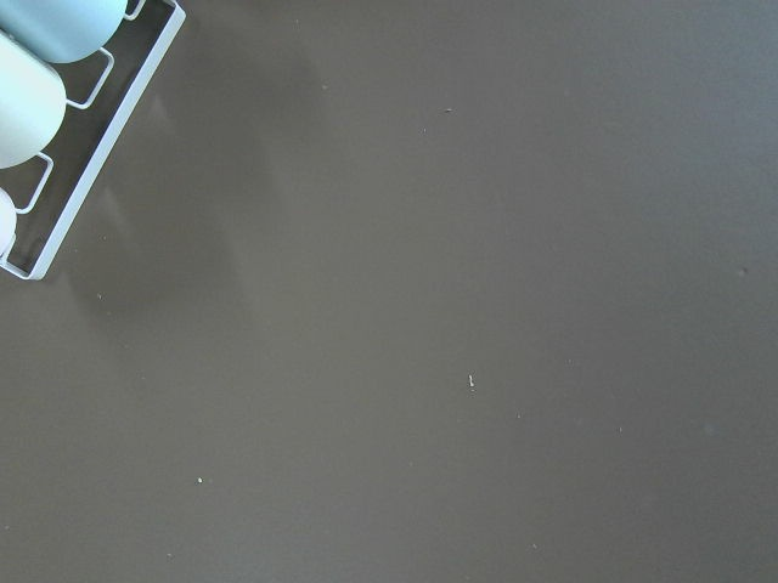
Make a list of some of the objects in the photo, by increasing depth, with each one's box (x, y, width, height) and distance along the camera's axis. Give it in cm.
light blue cup: [0, 0, 126, 63]; 30.9 cm
white cup: [0, 33, 67, 136]; 31.1 cm
white cup: [0, 188, 17, 68]; 34.1 cm

